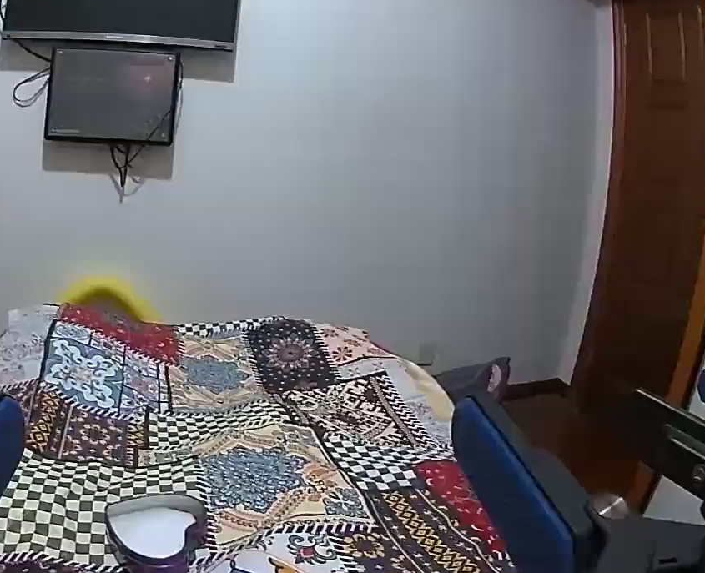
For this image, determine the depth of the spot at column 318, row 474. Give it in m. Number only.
0.56

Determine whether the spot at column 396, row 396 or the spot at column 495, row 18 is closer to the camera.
spot at column 396, row 396

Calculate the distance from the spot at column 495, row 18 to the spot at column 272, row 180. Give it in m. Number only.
1.13

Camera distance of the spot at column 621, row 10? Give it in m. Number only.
1.90

